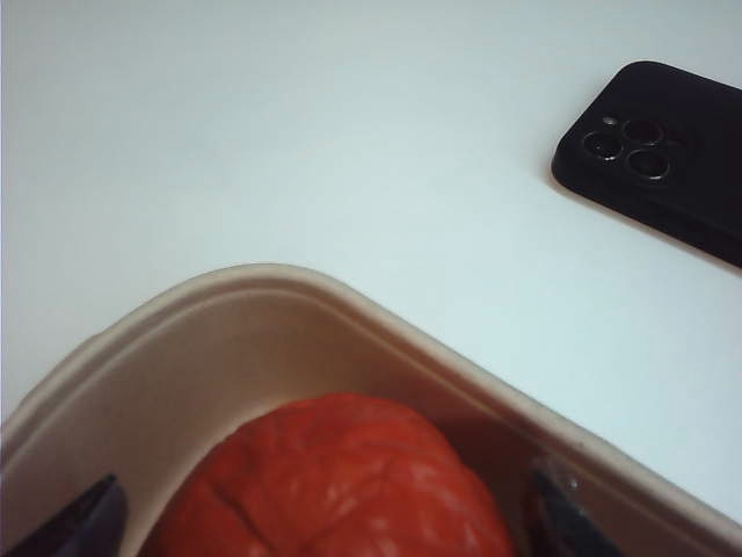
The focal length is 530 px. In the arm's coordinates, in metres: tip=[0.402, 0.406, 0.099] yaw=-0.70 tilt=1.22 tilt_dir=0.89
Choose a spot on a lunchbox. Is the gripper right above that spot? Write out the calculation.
Lunchbox: pixel (248, 339)
Where the gripper would land: (356, 550)
Offset right in the picture ~ -0.029 m
Offset up in the picture ~ 0.046 m
Picture right, in the arm's axes = (cos(yaw), sin(yaw)) = (cos(-0.70), sin(-0.70)) = (0.765, -0.644)
Picture up, in the arm's axes = (-sin(yaw), cos(yaw)) = (0.644, 0.765)
Move = offset right * picture right + offset up * picture up = -0.029 * (0.765, -0.644) + 0.046 * (0.644, 0.765) = (0.007, 0.054) m
Goal = tip + move = (0.402, 0.406) + (0.007, 0.054) = (0.409, 0.460) m
Distance to move = sqrt(0.007**2 + 0.054**2) = 0.054 m
Lined up (within 0.02 m)? 0.054 >= 0.02, so no
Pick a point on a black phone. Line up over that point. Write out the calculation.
Black phone: pixel (653, 151)
Where the gripper would land: (356, 550)
Offset right in the picture ~ 0.110 m
Offset up in the picture ~ 0.135 m
Picture right, in the arm's axes = (cos(yaw), sin(yaw)) = (cos(-0.70), sin(-0.70)) = (0.765, -0.644)
Picture up, in the arm's axes = (-sin(yaw), cos(yaw)) = (0.644, 0.765)
Move = offset right * picture right + offset up * picture up = 0.110 * (0.765, -0.644) + 0.135 * (0.644, 0.765) = (0.171, 0.032) m
Goal = tip + move = (0.402, 0.406) + (0.171, 0.032) = (0.573, 0.438) m
Distance to move = sqrt(0.171**2 + 0.032**2) = 0.174 m
Lined up already (within 0.02 m)? 0.174 >= 0.02, so no
